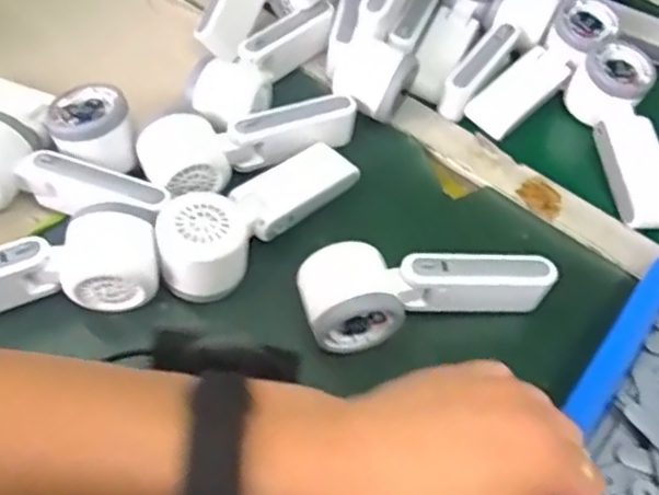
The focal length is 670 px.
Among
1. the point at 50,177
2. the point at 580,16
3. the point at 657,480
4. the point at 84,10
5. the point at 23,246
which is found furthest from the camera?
the point at 84,10

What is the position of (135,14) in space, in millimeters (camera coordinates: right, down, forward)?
(-190, -228, 660)

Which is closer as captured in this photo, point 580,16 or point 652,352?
point 652,352

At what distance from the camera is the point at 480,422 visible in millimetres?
279

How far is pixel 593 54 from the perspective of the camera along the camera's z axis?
579mm

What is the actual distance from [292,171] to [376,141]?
0.096m

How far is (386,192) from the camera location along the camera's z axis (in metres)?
0.546

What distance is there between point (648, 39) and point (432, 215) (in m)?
0.329

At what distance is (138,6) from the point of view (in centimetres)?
65.6

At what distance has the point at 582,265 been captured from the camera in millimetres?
502

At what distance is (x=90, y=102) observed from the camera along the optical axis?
51.0cm

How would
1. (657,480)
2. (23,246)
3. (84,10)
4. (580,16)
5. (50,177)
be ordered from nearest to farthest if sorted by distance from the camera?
(657,480)
(23,246)
(50,177)
(580,16)
(84,10)

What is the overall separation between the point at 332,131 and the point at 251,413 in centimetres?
32.1

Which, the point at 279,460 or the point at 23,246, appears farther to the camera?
the point at 23,246

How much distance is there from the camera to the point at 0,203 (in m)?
0.502

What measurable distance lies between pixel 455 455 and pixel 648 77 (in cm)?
43.8

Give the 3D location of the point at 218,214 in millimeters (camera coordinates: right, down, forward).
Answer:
(-74, -22, 451)

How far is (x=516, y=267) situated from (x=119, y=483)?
0.295 metres

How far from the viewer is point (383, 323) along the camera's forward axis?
17.52 inches

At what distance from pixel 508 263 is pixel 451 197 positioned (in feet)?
0.341

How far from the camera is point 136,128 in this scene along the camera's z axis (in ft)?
1.637

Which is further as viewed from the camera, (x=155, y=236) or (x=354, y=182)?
(x=354, y=182)

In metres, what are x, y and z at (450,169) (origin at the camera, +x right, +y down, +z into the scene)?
(0.100, -0.064, 0.555)
